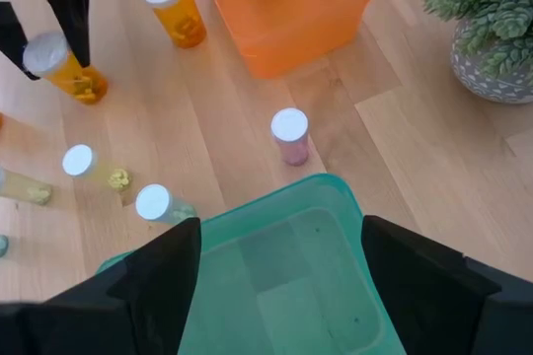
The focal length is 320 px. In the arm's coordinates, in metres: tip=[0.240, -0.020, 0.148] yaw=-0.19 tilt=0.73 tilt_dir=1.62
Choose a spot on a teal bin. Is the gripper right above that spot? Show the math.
Teal bin: at (286, 297)
Where the gripper would land: (310, 265)
Offset right in the image ≈ -0.020 m
Offset up in the image ≈ -0.023 m
Image right, in the arm's axes = (cos(yaw), sin(yaw)) = (cos(-0.19), sin(-0.19)) = (0.982, -0.189)
Image up, in the arm's axes = (-sin(yaw), cos(yaw)) = (0.189, 0.982)
Move = offset right · image right + offset up · image up = -0.020 · (0.982, -0.189) + (-0.023) · (0.189, 0.982) = (-0.024, -0.019) m
Target = tip + move = (0.240, -0.020) + (-0.024, -0.019) = (0.216, -0.039) m
Length of the move = √((-0.024)² + (-0.019)²) = 0.031 m
Lined up (within 0.02 m)? 0.031 ≥ 0.02, so no
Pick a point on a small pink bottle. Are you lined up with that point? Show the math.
Small pink bottle: at (290, 123)
Where the gripper would land: (310, 265)
Offset right in the image ≈ -0.006 m
Offset up in the image ≈ 0.095 m
Image right, in the arm's axes = (cos(yaw), sin(yaw)) = (cos(-0.19), sin(-0.19)) = (0.982, -0.189)
Image up, in the arm's axes = (-sin(yaw), cos(yaw)) = (0.189, 0.982)
Move = offset right · image right + offset up · image up = -0.006 · (0.982, -0.189) + 0.095 · (0.189, 0.982) = (0.012, 0.094) m
Target = tip + move = (0.240, -0.020) + (0.012, 0.094) = (0.252, 0.074) m
Length of the move = √(0.012² + 0.094²) = 0.095 m
Lined up (within 0.02 m)? 0.095 ≥ 0.02, so no
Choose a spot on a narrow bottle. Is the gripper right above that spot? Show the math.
Narrow bottle: at (51, 62)
Where the gripper would land: (310, 265)
Offset right in the image ≈ -0.218 m
Offset up in the image ≈ 0.174 m
Image right, in the arm's axes = (cos(yaw), sin(yaw)) = (cos(-0.19), sin(-0.19)) = (0.982, -0.189)
Image up, in the arm's axes = (-sin(yaw), cos(yaw)) = (0.189, 0.982)
Move = offset right · image right + offset up · image up = -0.218 · (0.982, -0.189) + 0.174 · (0.189, 0.982) = (-0.181, 0.212) m
Target = tip + move = (0.240, -0.020) + (-0.181, 0.212) = (0.059, 0.192) m
Length of the move = √((-0.181)² + 0.212²) = 0.279 m
Lined up (within 0.02 m)? 0.279 ≥ 0.02, so no
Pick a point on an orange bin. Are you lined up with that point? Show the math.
Orange bin: at (286, 31)
Where the gripper would land: (310, 265)
Offset right in the image ≈ -0.006 m
Offset up in the image ≈ 0.177 m
Image right, in the arm's axes = (cos(yaw), sin(yaw)) = (cos(-0.19), sin(-0.19)) = (0.982, -0.189)
Image up, in the arm's axes = (-sin(yaw), cos(yaw)) = (0.189, 0.982)
Move = offset right · image right + offset up · image up = -0.006 · (0.982, -0.189) + 0.177 · (0.189, 0.982) = (0.028, 0.175) m
Target = tip + move = (0.240, -0.020) + (0.028, 0.175) = (0.268, 0.155) m
Length of the move = √(0.028² + 0.175²) = 0.177 m
Lined up (within 0.02 m)? 0.177 ≥ 0.02, so no
